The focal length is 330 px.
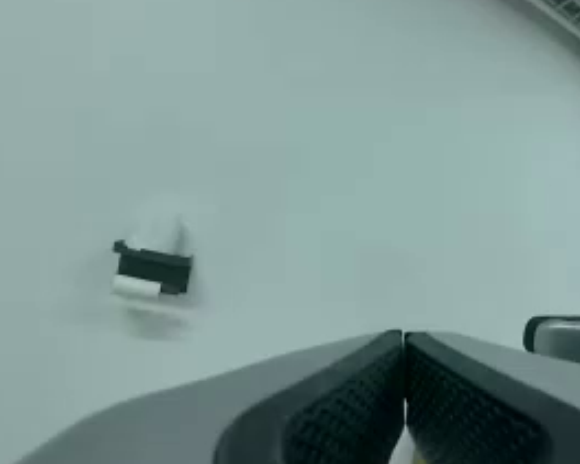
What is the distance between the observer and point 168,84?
83.1cm

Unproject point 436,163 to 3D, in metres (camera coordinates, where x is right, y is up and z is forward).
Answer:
(0.480, 0.223, 1.012)

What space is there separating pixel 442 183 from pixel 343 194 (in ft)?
1.205

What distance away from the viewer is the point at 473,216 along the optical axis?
3.443 feet

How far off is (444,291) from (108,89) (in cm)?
114.0

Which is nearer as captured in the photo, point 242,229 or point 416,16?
point 242,229

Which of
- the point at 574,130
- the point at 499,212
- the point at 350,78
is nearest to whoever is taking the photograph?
the point at 350,78

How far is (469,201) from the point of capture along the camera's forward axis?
3.424 feet

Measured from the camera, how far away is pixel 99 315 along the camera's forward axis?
0.801 metres

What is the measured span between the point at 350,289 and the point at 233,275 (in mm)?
319

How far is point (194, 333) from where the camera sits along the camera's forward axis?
849 millimetres

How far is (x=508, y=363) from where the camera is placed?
0.074m

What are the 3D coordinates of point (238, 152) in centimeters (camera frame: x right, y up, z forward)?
(-13.9, 20.3, 87.5)

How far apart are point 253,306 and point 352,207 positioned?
1.247ft

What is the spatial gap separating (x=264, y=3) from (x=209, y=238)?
698mm

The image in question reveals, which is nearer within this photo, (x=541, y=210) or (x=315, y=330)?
(x=315, y=330)

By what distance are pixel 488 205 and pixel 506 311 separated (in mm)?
422

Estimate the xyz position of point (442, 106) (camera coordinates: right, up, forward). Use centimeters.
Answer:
(52.3, 44.0, 102.0)

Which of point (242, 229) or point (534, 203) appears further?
point (534, 203)

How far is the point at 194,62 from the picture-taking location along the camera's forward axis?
0.845 m

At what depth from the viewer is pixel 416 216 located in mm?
992

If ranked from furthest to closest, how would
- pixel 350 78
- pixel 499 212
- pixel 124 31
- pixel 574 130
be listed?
1. pixel 574 130
2. pixel 499 212
3. pixel 350 78
4. pixel 124 31

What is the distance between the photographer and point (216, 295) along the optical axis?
2.826 feet
